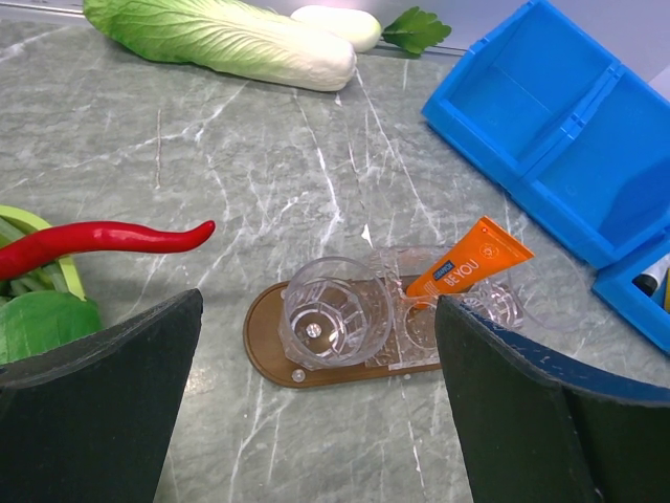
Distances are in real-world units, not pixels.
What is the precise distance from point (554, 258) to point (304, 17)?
1.520ft

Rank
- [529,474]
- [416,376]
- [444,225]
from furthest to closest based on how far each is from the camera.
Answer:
[444,225]
[416,376]
[529,474]

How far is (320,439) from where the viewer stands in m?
0.375

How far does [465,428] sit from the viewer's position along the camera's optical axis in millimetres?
113

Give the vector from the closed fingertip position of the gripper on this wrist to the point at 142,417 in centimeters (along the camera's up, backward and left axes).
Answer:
(-2.4, 4.5, 4.3)

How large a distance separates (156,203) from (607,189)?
2.060 ft

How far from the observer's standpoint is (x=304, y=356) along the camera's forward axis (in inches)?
12.98

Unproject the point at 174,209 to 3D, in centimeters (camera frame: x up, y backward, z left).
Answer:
(4.7, -42.4, 16.5)

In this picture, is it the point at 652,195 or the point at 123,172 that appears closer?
the point at 123,172

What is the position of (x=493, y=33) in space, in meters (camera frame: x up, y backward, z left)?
(0.274, -0.503, -0.198)

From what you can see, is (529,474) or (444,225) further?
(444,225)

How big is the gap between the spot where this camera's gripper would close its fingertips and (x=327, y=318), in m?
0.242

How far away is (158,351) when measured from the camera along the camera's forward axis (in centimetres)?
11.3

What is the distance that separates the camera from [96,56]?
1.544 feet

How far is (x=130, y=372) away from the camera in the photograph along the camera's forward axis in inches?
3.85

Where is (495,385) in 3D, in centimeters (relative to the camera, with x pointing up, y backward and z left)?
(-3.0, -9.2, -3.7)

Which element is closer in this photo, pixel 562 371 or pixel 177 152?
pixel 562 371

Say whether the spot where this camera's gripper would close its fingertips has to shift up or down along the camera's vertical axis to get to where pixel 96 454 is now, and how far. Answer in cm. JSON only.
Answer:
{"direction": "down", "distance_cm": 2.4}

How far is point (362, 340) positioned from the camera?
0.335 metres

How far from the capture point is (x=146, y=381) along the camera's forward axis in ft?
0.347

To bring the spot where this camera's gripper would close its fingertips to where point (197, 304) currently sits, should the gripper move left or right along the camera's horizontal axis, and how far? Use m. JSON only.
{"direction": "left", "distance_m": 0.043}

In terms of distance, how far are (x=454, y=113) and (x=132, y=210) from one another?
0.392 m

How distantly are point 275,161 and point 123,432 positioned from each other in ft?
1.354

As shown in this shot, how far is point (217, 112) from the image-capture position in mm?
484

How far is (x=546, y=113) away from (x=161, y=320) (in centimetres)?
69.8

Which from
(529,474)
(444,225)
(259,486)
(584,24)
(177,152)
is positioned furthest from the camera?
(584,24)

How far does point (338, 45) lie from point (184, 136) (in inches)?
8.34
